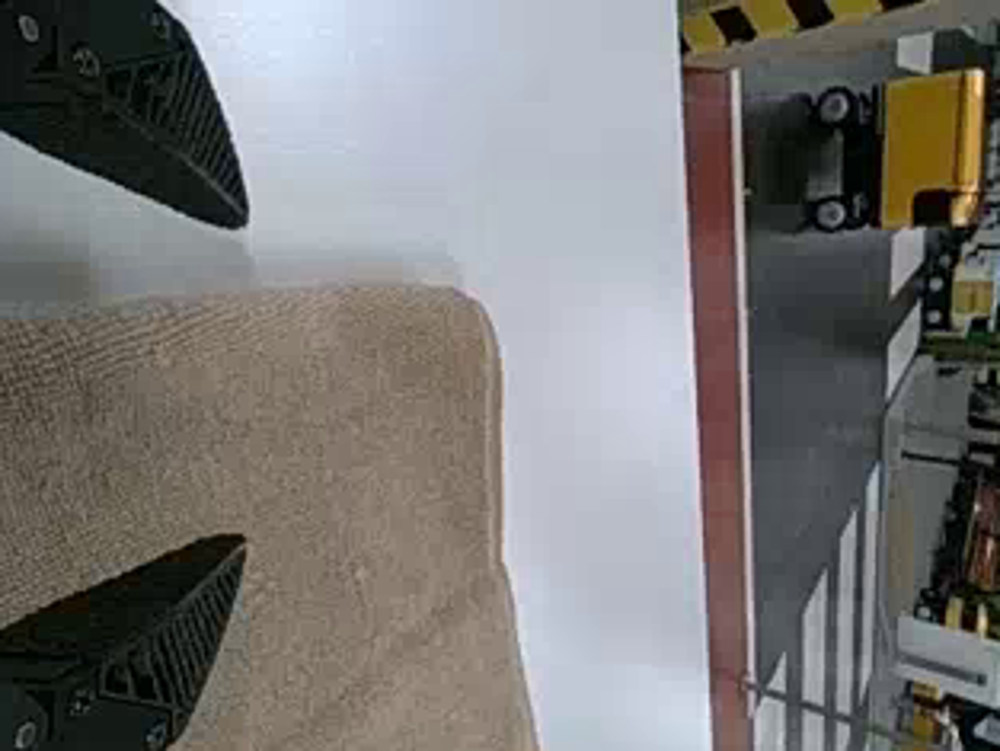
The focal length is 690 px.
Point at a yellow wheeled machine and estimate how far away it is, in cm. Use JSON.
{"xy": [899, 177], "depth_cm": 345.2}
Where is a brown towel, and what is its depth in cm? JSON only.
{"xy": [273, 417], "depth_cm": 23.4}
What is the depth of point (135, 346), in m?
0.195
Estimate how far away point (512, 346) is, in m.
0.337
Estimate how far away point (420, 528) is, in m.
0.295
